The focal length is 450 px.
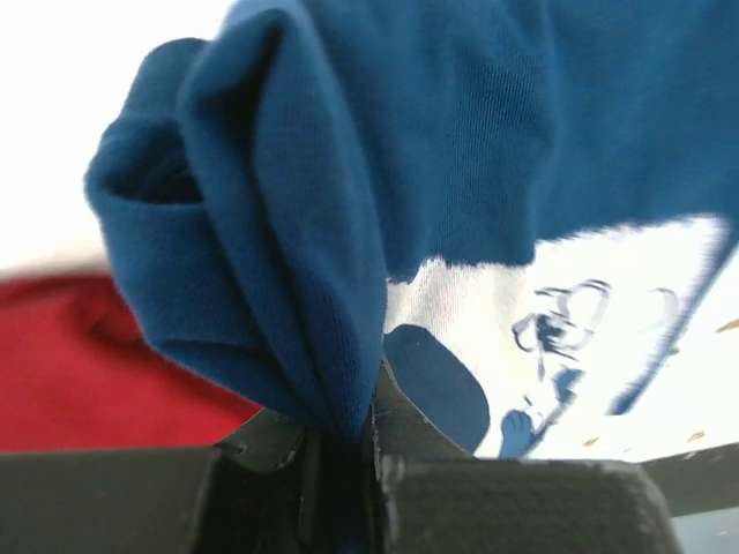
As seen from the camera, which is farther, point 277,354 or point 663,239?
point 663,239

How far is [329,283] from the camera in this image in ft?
0.270

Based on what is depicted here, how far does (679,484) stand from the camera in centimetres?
34.7

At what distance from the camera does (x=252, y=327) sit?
8.3 centimetres

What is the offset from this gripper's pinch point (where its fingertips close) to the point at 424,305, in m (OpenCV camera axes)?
(0.026, -0.015, 0.024)

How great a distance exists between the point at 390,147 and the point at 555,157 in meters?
0.059

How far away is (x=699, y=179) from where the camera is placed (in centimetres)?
16.4

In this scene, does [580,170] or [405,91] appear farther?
[580,170]

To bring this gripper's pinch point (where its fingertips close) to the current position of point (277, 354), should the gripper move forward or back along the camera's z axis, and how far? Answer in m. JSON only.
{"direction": "back", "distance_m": 0.065}

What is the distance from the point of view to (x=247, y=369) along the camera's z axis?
0.275 ft

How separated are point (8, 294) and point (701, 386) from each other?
0.351 m

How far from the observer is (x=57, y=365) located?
16.7cm

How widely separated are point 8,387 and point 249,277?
0.491ft

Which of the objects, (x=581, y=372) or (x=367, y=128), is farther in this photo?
(x=581, y=372)

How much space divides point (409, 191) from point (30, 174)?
12.9 cm

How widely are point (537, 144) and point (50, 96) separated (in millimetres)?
152

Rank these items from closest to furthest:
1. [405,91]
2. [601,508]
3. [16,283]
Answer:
[601,508], [405,91], [16,283]

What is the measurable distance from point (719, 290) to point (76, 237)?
27.8 cm

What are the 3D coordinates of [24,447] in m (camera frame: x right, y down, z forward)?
(-0.142, 0.067, 0.179)

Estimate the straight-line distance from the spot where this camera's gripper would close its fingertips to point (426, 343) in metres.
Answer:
0.041

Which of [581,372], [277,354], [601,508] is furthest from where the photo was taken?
[581,372]

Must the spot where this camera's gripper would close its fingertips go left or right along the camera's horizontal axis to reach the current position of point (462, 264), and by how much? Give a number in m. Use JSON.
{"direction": "right", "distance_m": 0.040}

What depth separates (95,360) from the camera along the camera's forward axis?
0.170m

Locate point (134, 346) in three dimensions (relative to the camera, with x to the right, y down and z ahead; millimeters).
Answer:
(-97, 26, 178)

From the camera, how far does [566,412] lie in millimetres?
266

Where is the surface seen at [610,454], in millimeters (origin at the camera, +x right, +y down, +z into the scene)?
(164, 122, 314)

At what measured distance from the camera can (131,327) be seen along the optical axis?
175 mm
